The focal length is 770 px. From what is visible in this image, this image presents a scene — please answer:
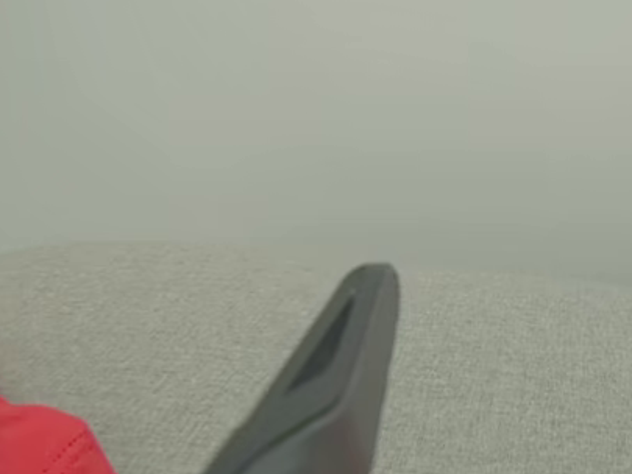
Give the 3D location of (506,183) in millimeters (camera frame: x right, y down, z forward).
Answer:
(167, -49, 676)

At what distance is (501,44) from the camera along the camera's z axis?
2.051 feet

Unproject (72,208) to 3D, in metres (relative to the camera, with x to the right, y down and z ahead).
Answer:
(-0.229, -0.028, 0.859)

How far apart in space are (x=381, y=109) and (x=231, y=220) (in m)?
0.196

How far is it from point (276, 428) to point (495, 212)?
63.4 centimetres

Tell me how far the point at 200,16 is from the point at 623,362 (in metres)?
0.520

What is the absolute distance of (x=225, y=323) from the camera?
38.6 centimetres

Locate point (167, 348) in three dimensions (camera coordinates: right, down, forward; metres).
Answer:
(-0.061, 0.049, 0.368)

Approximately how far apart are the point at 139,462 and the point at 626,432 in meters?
0.176

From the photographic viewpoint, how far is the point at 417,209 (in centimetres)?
72.1

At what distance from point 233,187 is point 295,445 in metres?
0.709

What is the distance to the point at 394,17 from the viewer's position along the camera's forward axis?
652 mm

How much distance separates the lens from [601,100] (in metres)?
0.611

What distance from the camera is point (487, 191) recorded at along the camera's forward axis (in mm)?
686

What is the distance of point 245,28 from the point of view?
0.707 m

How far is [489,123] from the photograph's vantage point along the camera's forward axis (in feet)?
2.163

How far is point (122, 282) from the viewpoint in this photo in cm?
44.1
